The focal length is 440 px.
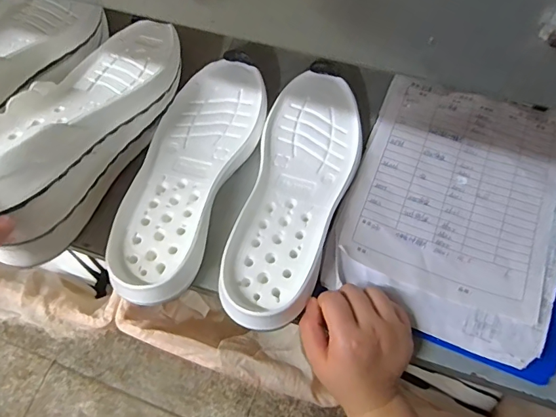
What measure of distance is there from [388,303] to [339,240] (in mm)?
75

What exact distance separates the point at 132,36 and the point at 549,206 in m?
0.48

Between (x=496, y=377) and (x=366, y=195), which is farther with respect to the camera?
(x=366, y=195)

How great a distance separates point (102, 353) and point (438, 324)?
1.21 metres

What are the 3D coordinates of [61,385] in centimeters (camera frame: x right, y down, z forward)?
(-64.4, 52.9, 131.1)

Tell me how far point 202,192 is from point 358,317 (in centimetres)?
19.6

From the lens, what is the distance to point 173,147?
18.75 inches

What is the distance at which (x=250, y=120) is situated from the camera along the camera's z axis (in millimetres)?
480

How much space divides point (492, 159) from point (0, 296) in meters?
0.94

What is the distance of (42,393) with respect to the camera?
51.59 inches

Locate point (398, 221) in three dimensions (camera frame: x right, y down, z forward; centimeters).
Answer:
(12.1, 1.3, 44.1)

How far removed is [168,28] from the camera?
1.605 ft

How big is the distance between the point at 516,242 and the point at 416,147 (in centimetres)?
13.6

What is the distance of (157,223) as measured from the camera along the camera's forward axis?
1.420 ft

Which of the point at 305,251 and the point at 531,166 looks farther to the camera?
the point at 531,166

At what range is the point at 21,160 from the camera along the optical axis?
13.51 inches

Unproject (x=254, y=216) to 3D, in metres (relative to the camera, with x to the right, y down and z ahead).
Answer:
(-0.023, 0.007, 0.430)

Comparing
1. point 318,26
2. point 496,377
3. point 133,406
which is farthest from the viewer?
point 133,406

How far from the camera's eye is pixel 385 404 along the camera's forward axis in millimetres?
372

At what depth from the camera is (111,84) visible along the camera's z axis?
18.37 inches

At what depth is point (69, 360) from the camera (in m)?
1.33

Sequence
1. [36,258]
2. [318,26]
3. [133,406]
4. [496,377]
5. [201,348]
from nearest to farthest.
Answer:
[318,26] → [496,377] → [36,258] → [201,348] → [133,406]

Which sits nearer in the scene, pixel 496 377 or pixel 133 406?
pixel 496 377
